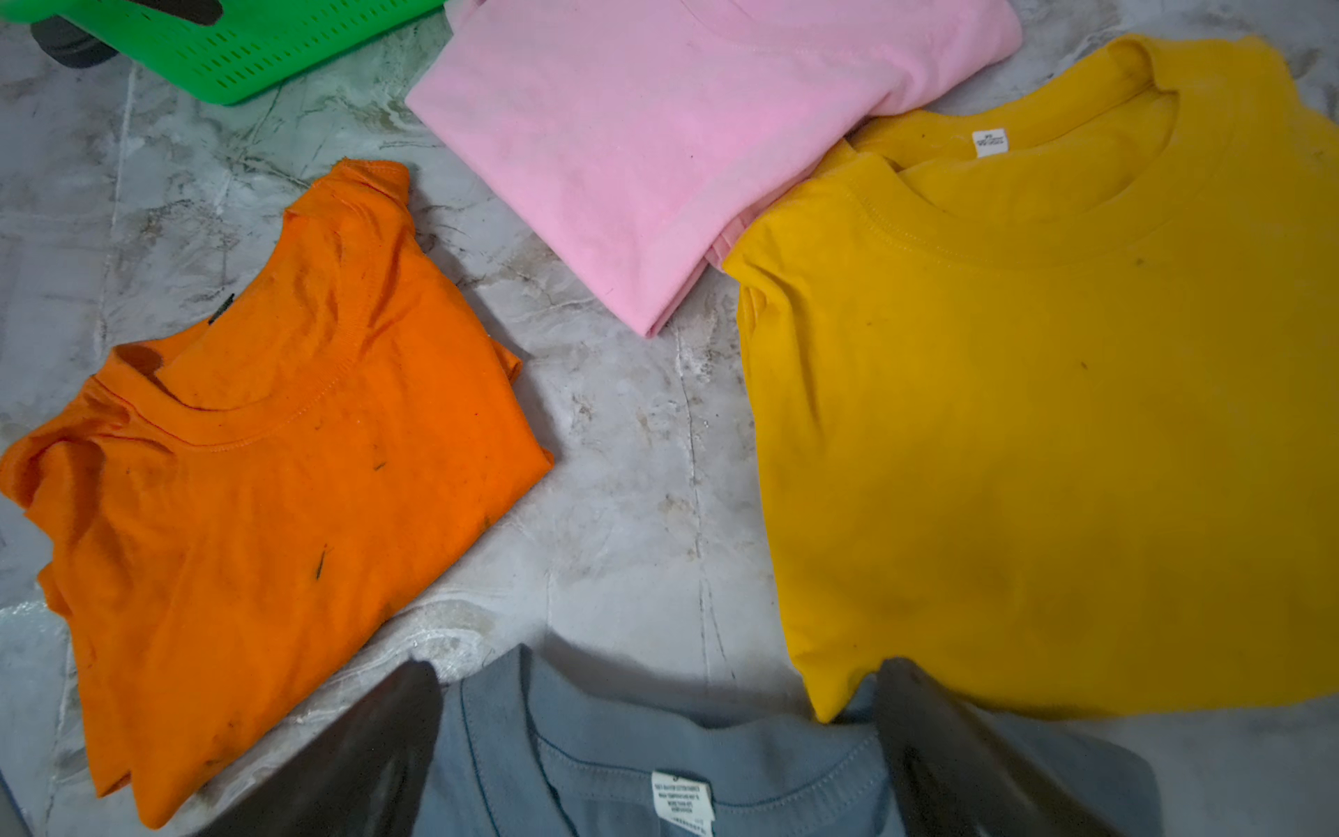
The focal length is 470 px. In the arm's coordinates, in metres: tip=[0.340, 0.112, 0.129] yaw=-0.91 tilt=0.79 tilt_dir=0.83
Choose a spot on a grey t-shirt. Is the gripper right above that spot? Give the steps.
Grey t-shirt: at (546, 757)
Spot straight below the gripper: (706, 627)
Offset right in the image ≈ -0.061 m
Offset up in the image ≈ -0.043 m
Image right, in the arm's axes = (cos(yaw), sin(yaw)) = (cos(-0.91), sin(-0.91)) = (0.614, -0.790)
Image up, in the arm's axes = (-sin(yaw), cos(yaw)) = (0.790, 0.614)
Move = offset right * image right + offset up * image up = -0.061 * (0.614, -0.790) + (-0.043) * (0.790, 0.614) = (-0.071, 0.022) m
New position = tip + move = (0.340, 0.112) + (-0.071, 0.022) = (0.269, 0.134) m
Distance to move = sqrt((-0.071)^2 + 0.022^2) = 0.074 m
Lined up (within 0.02 m)? 0.074 >= 0.02, so no
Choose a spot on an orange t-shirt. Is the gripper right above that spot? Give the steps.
Orange t-shirt: at (286, 457)
Spot straight below the gripper: (706, 627)
Offset right in the image ≈ -0.213 m
Offset up in the image ≈ 0.072 m
Image right, in the arm's axes = (cos(yaw), sin(yaw)) = (cos(-0.91), sin(-0.91)) = (0.614, -0.790)
Image up, in the arm's axes = (-sin(yaw), cos(yaw)) = (0.790, 0.614)
Move = offset right * image right + offset up * image up = -0.213 * (0.614, -0.790) + 0.072 * (0.790, 0.614) = (-0.074, 0.212) m
New position = tip + move = (0.340, 0.112) + (-0.074, 0.212) = (0.266, 0.324) m
Distance to move = sqrt((-0.074)^2 + 0.212^2) = 0.225 m
Lined up (within 0.02 m)? 0.225 >= 0.02, so no
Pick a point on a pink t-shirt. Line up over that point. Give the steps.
Pink t-shirt: at (639, 120)
Spot straight below the gripper: (706, 627)
Offset right in the image ≈ -0.028 m
Offset up in the image ≈ 0.237 m
Image right, in the arm's axes = (cos(yaw), sin(yaw)) = (cos(-0.91), sin(-0.91)) = (0.614, -0.790)
Image up, in the arm's axes = (-sin(yaw), cos(yaw)) = (0.790, 0.614)
Move = offset right * image right + offset up * image up = -0.028 * (0.614, -0.790) + 0.237 * (0.790, 0.614) = (0.170, 0.168) m
New position = tip + move = (0.340, 0.112) + (0.170, 0.168) = (0.510, 0.280) m
Distance to move = sqrt(0.170^2 + 0.168^2) = 0.239 m
Lined up before the move (within 0.02 m)? 0.239 >= 0.02, so no
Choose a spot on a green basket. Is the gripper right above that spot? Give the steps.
Green basket: at (230, 59)
Spot straight below the gripper: (706, 627)
Offset right in the image ≈ -0.302 m
Offset up in the image ≈ 0.318 m
Image right, in the arm's axes = (cos(yaw), sin(yaw)) = (cos(-0.91), sin(-0.91)) = (0.614, -0.790)
Image up, in the arm's axes = (-sin(yaw), cos(yaw)) = (0.790, 0.614)
Move = offset right * image right + offset up * image up = -0.302 * (0.614, -0.790) + 0.318 * (0.790, 0.614) = (0.066, 0.434) m
New position = tip + move = (0.340, 0.112) + (0.066, 0.434) = (0.406, 0.546) m
Distance to move = sqrt(0.066^2 + 0.434^2) = 0.439 m
Lined up (within 0.02 m)? 0.439 >= 0.02, so no
